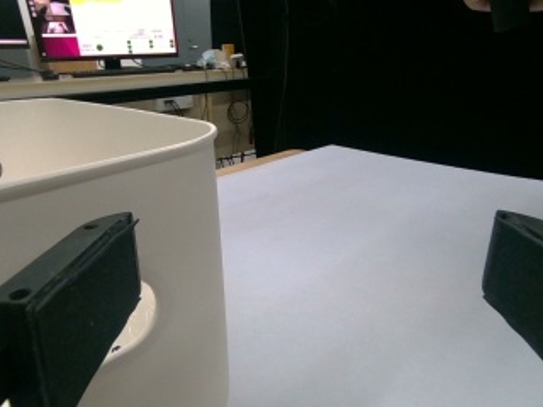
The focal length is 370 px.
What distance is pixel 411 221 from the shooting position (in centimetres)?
40.3

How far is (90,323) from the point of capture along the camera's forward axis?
63 millimetres

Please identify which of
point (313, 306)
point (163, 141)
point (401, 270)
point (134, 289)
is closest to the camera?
point (134, 289)

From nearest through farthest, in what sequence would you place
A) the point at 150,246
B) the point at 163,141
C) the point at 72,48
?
the point at 150,246, the point at 163,141, the point at 72,48

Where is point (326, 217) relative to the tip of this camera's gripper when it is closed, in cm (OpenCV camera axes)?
(5.3, 0.9, 30.4)

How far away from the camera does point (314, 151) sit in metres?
0.71

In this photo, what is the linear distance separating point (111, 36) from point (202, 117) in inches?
21.29

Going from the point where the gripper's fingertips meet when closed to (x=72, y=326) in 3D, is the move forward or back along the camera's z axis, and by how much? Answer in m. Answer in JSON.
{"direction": "back", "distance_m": 0.056}

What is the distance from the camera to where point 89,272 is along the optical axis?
0.06m

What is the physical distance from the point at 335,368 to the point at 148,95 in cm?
118.8

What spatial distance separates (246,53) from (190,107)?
337mm

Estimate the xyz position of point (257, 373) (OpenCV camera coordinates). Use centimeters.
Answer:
(-0.8, 10.0, 21.6)

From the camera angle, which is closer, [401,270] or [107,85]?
[401,270]

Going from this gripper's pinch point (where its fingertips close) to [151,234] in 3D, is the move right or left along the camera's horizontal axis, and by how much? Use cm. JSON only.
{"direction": "left", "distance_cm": 4.7}

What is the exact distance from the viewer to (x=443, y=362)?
219 millimetres

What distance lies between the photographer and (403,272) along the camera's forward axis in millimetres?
310

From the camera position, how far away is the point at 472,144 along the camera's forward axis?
3.481 feet

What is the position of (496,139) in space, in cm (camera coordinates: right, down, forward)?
(62.0, -17.6, 101.0)

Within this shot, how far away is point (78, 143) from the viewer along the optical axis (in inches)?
10.40

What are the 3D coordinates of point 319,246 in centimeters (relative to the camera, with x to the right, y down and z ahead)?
(4.7, 4.2, 35.7)

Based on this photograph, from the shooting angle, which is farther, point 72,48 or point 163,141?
point 72,48

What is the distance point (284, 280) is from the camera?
30.6cm

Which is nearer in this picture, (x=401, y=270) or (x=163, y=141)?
(x=163, y=141)

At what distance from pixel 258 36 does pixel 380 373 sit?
1.50 m

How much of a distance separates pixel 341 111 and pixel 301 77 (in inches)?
9.33

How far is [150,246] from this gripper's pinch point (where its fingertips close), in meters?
0.05

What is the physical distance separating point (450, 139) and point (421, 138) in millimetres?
94
